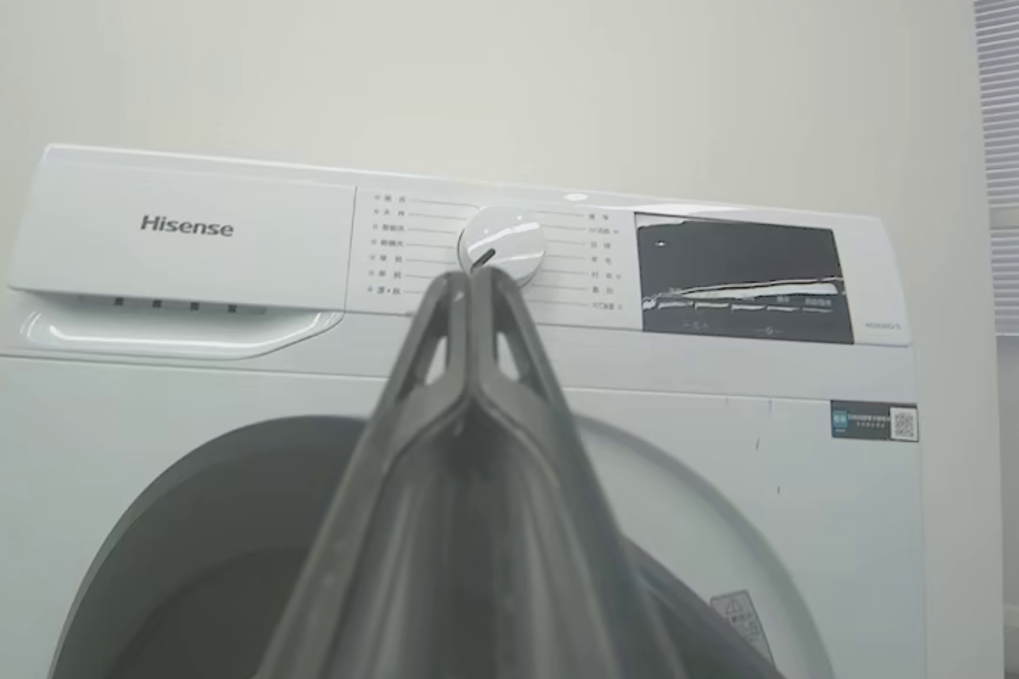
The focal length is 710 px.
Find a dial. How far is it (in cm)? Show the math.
Pixel: (501, 241)
Edge pixels: (460, 230), (545, 254)
Span in pixels = √((545 - 460)² + (254 - 230)²) = 88 px
Physical span ≈ 6.2 cm
Depth = focal length × physical span / span in pixels = 710 × 6.2 / 88 = 50.0 cm
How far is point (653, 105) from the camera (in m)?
1.14
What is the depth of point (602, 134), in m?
1.12
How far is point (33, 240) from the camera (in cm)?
41.4
